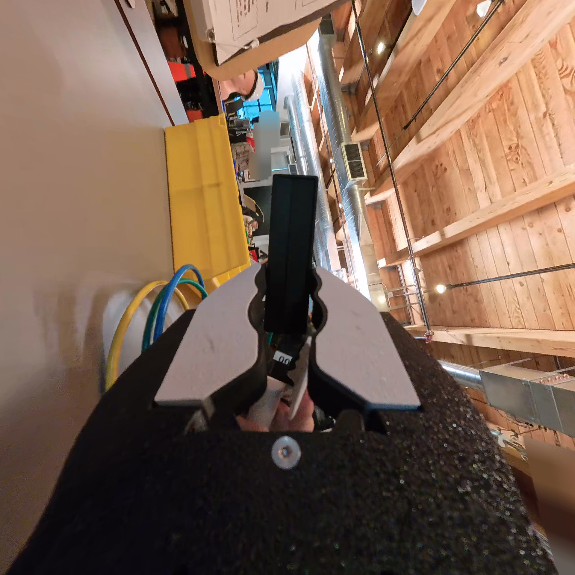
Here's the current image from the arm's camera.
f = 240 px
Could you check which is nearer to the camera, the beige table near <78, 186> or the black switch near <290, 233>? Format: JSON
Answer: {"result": "black switch"}
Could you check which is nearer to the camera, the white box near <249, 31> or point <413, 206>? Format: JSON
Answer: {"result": "white box near <249, 31>"}
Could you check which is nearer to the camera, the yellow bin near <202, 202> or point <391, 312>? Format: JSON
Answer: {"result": "yellow bin near <202, 202>"}
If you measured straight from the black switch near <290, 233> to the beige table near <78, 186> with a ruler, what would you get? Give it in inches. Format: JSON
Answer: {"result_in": 6}
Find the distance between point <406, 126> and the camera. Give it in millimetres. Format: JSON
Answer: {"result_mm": 3587}
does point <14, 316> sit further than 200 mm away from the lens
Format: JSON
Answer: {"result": false}
